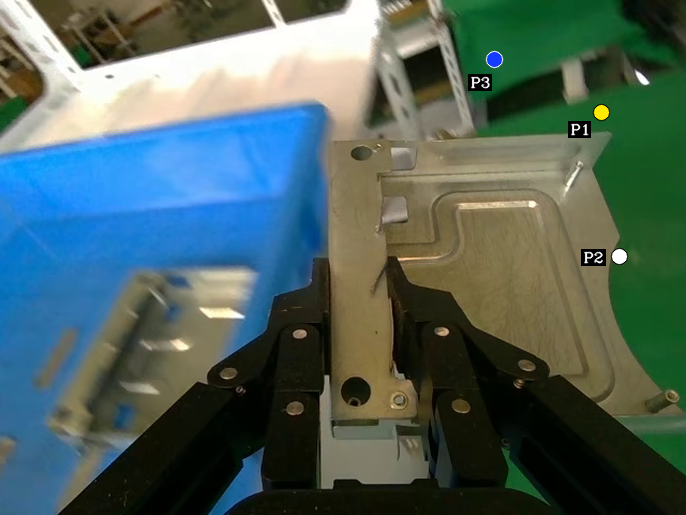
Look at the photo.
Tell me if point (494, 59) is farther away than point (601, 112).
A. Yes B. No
A
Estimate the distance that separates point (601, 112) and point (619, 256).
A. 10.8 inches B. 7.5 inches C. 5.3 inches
A
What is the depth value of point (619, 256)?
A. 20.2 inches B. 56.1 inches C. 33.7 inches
A
